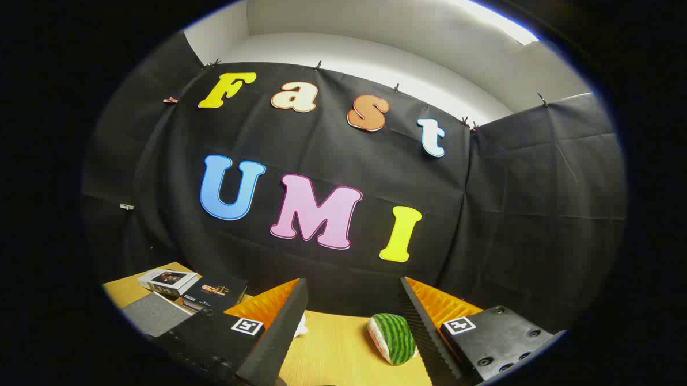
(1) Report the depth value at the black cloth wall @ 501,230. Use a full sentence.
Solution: Measured from the camera, the black cloth wall @ 501,230 is 67.6 cm away.
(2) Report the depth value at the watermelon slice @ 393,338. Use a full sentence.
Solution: Measured from the camera, the watermelon slice @ 393,338 is 36.9 cm away.
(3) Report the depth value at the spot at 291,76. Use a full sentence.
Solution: Measured from the camera, the spot at 291,76 is 87.4 cm away.
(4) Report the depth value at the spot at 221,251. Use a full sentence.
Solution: Measured from the camera, the spot at 221,251 is 71.8 cm away.
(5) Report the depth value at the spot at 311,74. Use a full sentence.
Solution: Measured from the camera, the spot at 311,74 is 89.4 cm away.
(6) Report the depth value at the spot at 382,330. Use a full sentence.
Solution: Measured from the camera, the spot at 382,330 is 41.0 cm away.
